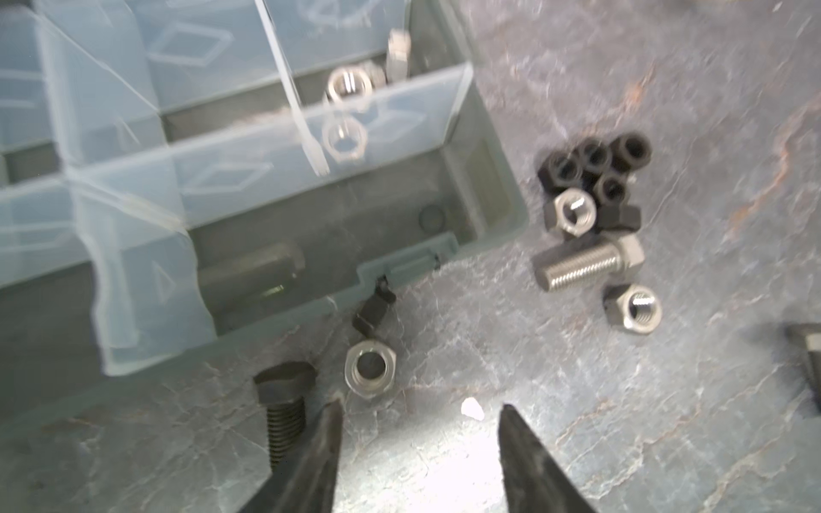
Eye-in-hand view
Operator: Is it the black nut at column 631, row 146 or the black screw at column 283, row 383 that's farther from the camera?
1) the black screw
2) the black nut
Robot: 2
Operator: With the gripper opened to 6 cm, will the black nut at column 631, row 146 fit between the fingers?
1) No
2) Yes
Robot: 2
Operator: Distance between the shiny silver hexagonal nut at column 571, row 209 and the black nut at column 631, row 146 please
1) 11 cm
2) 6 cm
3) 22 cm
Robot: 2
